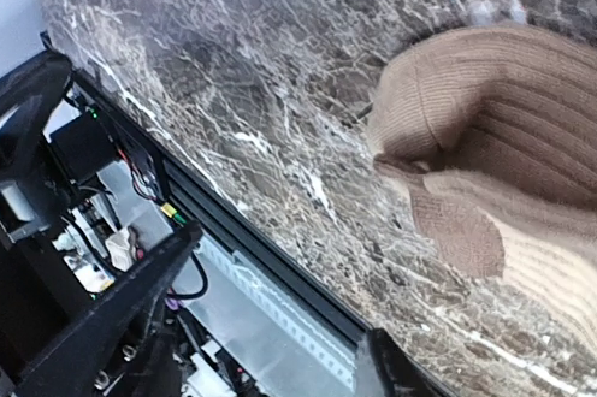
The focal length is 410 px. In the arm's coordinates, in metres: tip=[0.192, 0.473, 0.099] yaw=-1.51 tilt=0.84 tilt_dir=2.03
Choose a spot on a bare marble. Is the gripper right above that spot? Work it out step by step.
Bare marble: at (242, 30)
Going straight down, the gripper lands at: (452, 164)
Offset right in the image ≈ -0.106 m
Offset up in the image ≈ -0.004 m
Image right, in the arm's axes = (cos(yaw), sin(yaw)) = (cos(-1.51), sin(-1.51)) = (0.061, -0.998)
Image up, in the arm's axes = (-sin(yaw), cos(yaw)) = (0.998, 0.061)
Move = offset right × image right + offset up × image up = -0.106 × (0.061, -0.998) + (-0.004) × (0.998, 0.061) = (-0.010, 0.106) m
New position = tip + move = (0.192, 0.473) + (-0.010, 0.106) = (0.182, 0.579) m
Length of the move = √((-0.010)² + 0.106²) = 0.106 m
Lined up (within 0.02 m)? 0.106 ≥ 0.02, so no
